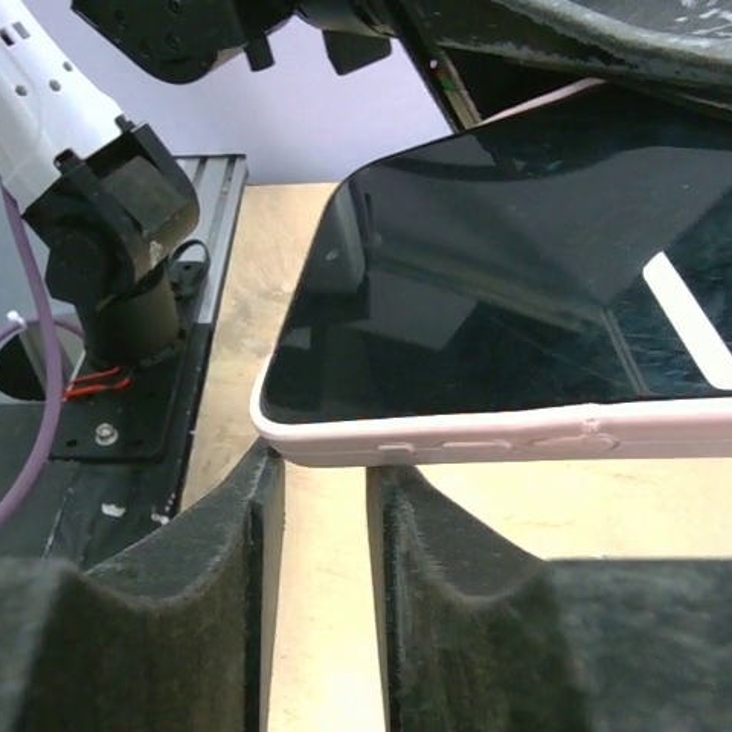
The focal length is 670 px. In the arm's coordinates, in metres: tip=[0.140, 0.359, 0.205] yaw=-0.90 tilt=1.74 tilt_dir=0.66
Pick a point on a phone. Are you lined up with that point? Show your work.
Phone: at (589, 260)
Spot straight below the gripper: (325, 444)
Gap right in the image: about 0.041 m
Gap up in the image: about -0.017 m (measured parallel to the ground, though from here the point appears above the landing spot)
Image right, in the arm's axes = (cos(yaw), sin(yaw)) = (cos(-0.90), sin(-0.90)) = (0.622, -0.783)
Image up, in the arm's axes = (-sin(yaw), cos(yaw)) = (0.783, 0.622)
Move = gap right * image right + gap up * image up = 0.041 * (0.622, -0.783) + (-0.017) * (0.783, 0.622) = (0.012, -0.043) m
Goal = tip + move = (0.140, 0.359) + (0.012, -0.043) = (0.152, 0.316) m
Distance to move = sqrt(0.012^2 + (-0.043)^2) = 0.045 m
Lined up (within 0.02 m)? 0.045 >= 0.02, so no
